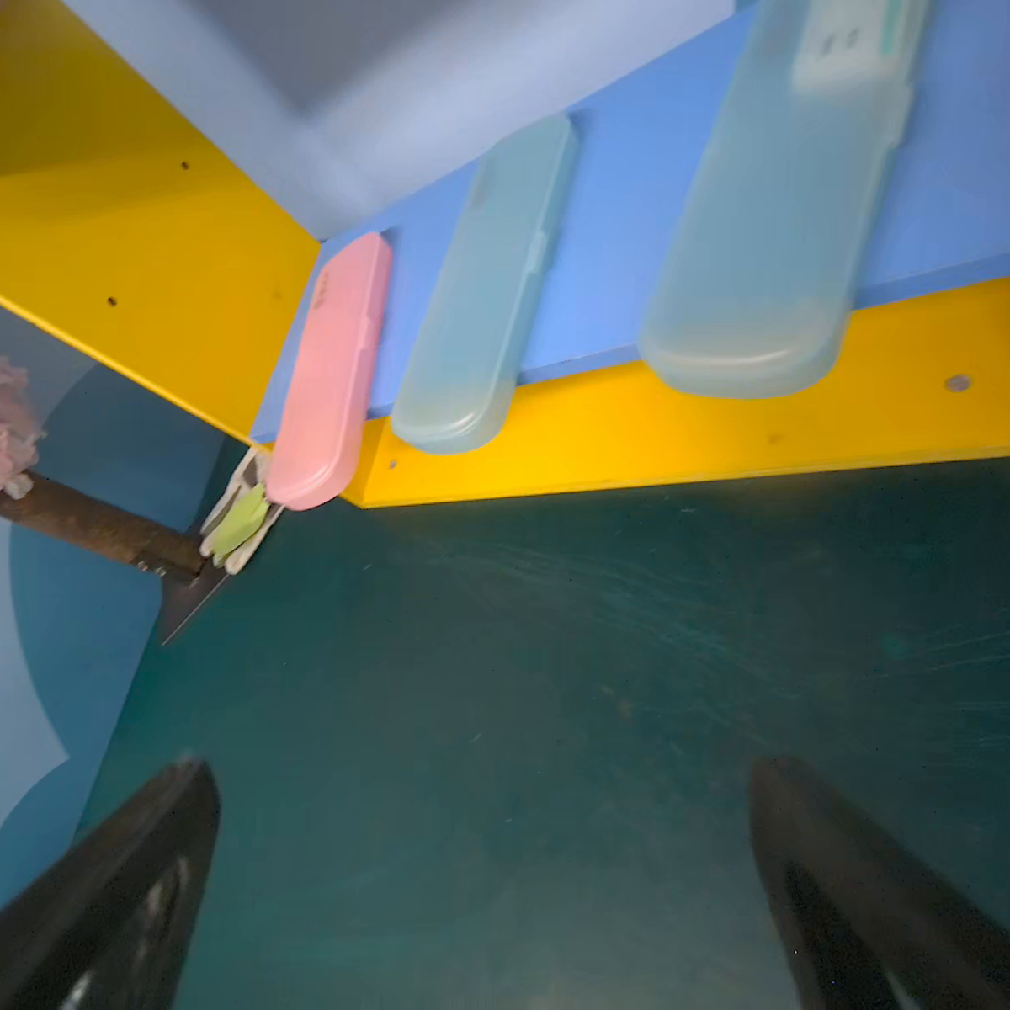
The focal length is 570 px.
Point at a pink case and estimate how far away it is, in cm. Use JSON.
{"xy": [325, 411], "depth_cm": 38.4}
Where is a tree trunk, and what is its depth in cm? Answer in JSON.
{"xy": [55, 510], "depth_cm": 58.0}
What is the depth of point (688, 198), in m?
0.265
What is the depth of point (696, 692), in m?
0.326
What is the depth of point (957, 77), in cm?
22.0
